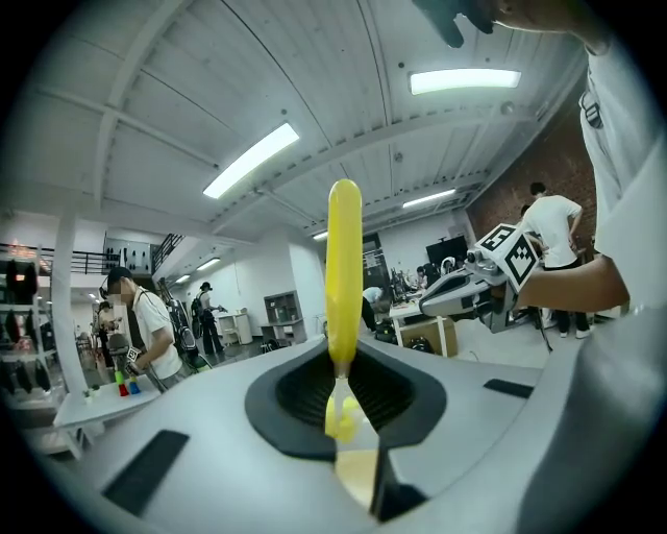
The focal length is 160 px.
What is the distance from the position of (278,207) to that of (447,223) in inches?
187.17

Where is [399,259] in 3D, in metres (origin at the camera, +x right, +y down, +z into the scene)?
(1.925, -0.118, 4.580)

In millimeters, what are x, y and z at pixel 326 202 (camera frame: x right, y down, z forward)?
(-199, -1251, 3135)

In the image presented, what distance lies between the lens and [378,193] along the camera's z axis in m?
3.19

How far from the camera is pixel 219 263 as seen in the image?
13.503ft

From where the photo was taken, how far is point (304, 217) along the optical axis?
3.51 m

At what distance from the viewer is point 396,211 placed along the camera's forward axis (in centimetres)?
405.6

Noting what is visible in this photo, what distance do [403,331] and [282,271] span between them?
268.4cm

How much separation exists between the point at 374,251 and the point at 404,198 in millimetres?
1908

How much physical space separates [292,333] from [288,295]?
0.81 meters

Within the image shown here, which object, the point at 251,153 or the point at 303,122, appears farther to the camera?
the point at 303,122

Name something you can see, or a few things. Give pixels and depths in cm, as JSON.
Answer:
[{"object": "yellow handle", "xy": [344, 261], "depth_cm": 7.1}]

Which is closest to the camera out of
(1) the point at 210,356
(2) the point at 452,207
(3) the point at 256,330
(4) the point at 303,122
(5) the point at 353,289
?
(5) the point at 353,289

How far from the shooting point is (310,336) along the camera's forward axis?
10.415 ft

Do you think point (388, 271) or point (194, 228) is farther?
point (388, 271)

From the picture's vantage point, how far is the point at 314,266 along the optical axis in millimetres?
4222

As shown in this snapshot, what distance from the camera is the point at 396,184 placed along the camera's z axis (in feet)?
9.64

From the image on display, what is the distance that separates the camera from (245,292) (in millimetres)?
3708
